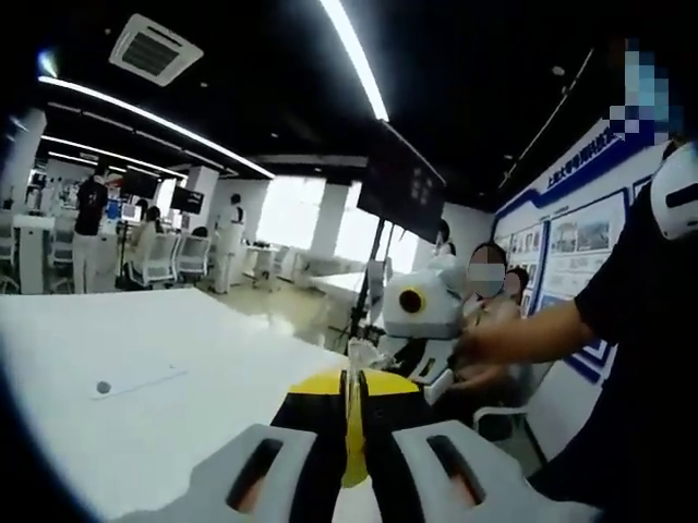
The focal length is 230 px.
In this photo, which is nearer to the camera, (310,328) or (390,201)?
(390,201)

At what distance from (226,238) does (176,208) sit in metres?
0.96

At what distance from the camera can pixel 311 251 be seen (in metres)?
5.18

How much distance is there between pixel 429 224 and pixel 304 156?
4019mm

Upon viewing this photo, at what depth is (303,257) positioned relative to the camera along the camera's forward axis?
5133 mm

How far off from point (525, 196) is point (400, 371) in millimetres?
3479

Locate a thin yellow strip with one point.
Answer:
(350,430)

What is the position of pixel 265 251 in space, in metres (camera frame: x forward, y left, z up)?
(4.514, 1.791, 0.216)

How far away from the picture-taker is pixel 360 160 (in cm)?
404.8

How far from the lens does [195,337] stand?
1.895 feet

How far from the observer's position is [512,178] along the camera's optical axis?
107.59 inches

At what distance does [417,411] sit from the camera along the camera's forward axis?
6.1cm

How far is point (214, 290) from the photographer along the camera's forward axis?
327.4 centimetres

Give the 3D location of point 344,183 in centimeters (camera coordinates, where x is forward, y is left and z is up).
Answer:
(517.0, 20.2, 181.8)

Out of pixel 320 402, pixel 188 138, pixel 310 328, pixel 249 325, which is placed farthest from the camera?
pixel 188 138

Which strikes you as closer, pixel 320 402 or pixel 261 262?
pixel 320 402

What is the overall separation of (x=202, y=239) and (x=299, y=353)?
101.02 inches

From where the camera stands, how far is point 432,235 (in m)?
1.11
